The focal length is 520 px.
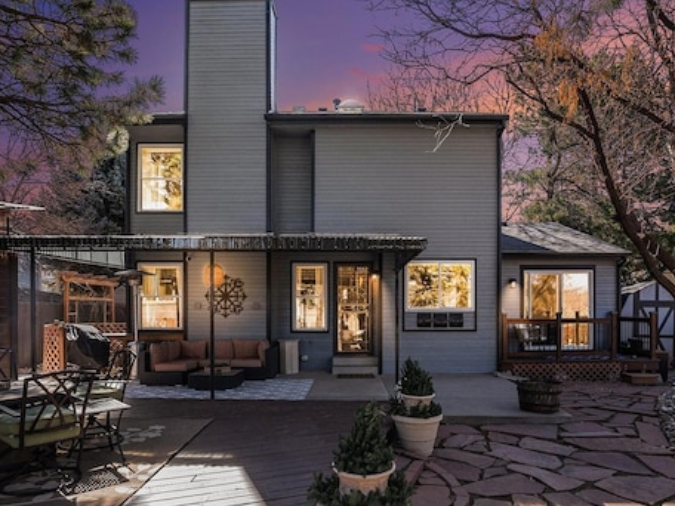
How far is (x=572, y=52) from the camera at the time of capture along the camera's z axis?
245 inches

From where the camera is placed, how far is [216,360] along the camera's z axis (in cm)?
1031

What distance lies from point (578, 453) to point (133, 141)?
9.98 meters

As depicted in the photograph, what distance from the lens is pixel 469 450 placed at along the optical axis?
6245 millimetres

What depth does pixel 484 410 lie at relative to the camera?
25.0 ft

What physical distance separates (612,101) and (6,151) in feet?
27.6

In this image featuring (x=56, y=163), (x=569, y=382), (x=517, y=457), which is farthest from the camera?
(x=569, y=382)

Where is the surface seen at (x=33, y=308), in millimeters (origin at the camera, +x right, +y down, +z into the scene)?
(-5005, 911, 8787)

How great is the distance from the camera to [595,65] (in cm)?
668

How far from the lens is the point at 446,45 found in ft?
22.7

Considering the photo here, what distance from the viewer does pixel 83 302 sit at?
14.9 metres

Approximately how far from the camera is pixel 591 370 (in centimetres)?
1077

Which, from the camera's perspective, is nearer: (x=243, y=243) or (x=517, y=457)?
(x=517, y=457)

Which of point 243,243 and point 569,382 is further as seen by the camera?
point 569,382

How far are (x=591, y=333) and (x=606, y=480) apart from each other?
6.91 m

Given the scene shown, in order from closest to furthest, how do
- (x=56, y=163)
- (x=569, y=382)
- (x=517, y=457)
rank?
(x=517, y=457) → (x=56, y=163) → (x=569, y=382)

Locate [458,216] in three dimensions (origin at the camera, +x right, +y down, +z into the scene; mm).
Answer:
(2565, -772, 11030)

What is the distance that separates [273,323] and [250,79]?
204 inches

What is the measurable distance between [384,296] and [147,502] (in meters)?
7.17

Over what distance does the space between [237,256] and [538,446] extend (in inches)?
269

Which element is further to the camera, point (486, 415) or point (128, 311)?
point (128, 311)

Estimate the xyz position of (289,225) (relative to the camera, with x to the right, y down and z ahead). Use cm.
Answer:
(-103, -59, 1132)

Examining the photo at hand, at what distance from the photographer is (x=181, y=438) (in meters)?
6.10
